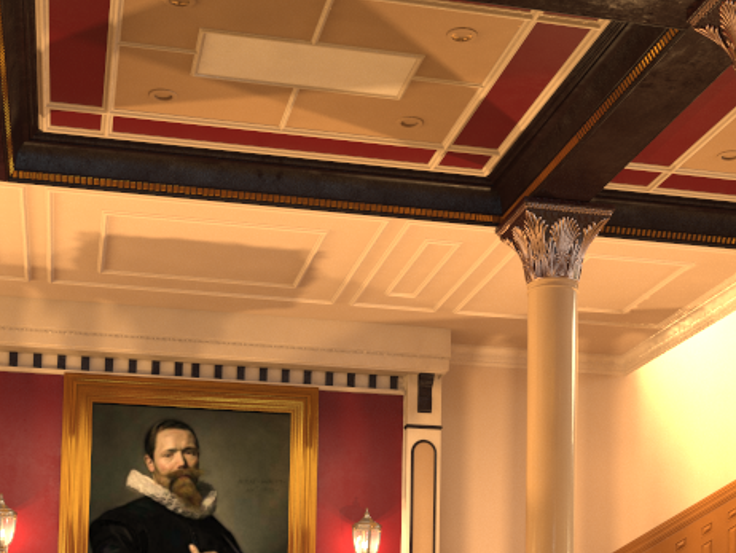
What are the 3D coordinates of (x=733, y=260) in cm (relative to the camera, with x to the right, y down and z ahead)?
(318, -13, 1240)

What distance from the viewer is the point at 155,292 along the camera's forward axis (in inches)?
530

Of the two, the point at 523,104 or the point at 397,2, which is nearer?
the point at 397,2

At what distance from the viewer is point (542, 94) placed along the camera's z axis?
911 cm

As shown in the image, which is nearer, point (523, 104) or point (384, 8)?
point (384, 8)

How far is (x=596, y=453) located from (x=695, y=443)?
119 cm

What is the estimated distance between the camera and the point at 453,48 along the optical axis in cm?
858

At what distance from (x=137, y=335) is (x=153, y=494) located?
1.56m

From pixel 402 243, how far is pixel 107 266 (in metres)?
2.70

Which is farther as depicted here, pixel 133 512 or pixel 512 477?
pixel 512 477

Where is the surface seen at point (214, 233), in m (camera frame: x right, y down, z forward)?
(-1.28, -0.33, 11.92)

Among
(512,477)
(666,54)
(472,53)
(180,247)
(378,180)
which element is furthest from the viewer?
(512,477)

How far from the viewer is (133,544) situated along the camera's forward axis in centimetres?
1354

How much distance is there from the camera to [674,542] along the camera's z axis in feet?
49.3

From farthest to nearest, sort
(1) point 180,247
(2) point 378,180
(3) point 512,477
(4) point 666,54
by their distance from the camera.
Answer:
1. (3) point 512,477
2. (1) point 180,247
3. (2) point 378,180
4. (4) point 666,54

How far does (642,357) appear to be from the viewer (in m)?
15.0

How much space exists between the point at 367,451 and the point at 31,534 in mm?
3470

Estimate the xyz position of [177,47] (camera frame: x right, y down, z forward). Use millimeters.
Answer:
(-1122, -1277, 8623)

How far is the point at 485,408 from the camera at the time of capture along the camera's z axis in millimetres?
15023

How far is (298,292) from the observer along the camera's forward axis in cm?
1341

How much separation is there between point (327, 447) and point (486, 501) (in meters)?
1.87

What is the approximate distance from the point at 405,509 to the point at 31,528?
12.3 ft

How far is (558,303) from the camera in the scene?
986cm
